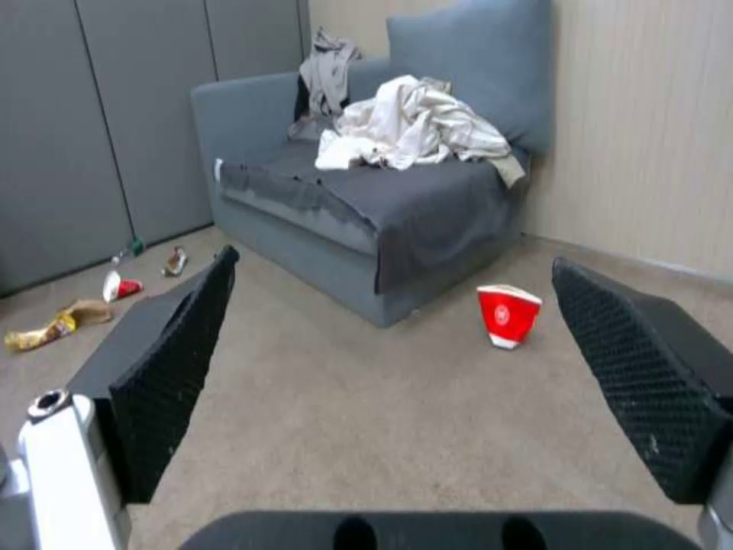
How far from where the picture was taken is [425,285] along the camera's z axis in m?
1.091

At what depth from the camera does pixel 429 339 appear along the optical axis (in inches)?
38.90

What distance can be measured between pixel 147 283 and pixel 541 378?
4.782 ft

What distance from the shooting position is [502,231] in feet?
4.095

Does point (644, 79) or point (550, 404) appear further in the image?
point (644, 79)

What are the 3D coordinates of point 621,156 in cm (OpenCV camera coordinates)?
(79.6, -29.6, 114.2)

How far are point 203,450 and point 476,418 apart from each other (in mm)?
566

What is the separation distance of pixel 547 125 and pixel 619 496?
928 mm

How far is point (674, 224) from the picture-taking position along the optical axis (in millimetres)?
1085

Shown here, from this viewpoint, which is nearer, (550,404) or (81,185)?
(550,404)

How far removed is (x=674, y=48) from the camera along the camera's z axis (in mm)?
991

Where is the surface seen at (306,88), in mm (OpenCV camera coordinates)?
(-315, -763, 1937)

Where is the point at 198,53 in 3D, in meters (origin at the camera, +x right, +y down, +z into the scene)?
(-0.809, -0.823, 1.760)

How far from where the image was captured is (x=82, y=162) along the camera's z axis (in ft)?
5.221

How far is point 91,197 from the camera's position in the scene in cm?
164.0

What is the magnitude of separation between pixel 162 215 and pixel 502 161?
5.228ft

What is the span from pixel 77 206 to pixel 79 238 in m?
0.109

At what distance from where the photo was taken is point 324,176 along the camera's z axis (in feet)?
3.808

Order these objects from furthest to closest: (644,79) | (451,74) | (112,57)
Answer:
(112,57)
(451,74)
(644,79)

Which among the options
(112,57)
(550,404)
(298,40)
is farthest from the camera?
(298,40)

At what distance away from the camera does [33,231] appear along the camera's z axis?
1.548m

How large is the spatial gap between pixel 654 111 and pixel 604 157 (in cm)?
15.7

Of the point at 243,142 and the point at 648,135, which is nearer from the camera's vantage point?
the point at 648,135
